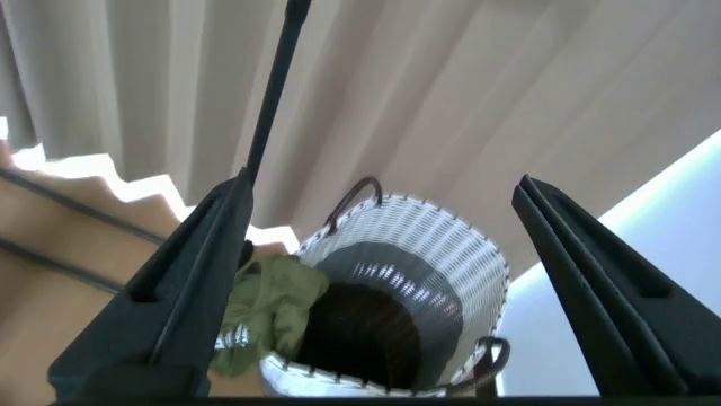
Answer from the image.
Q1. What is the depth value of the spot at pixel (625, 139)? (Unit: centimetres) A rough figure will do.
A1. 75 cm

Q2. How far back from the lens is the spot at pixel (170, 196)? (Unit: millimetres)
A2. 997 mm

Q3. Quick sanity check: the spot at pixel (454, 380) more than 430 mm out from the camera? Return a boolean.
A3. true

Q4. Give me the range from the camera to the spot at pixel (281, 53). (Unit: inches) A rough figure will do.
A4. 19 in

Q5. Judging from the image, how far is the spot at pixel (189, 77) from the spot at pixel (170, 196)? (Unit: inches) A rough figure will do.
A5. 16 in

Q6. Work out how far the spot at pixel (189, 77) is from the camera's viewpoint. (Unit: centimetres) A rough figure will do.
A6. 73 cm

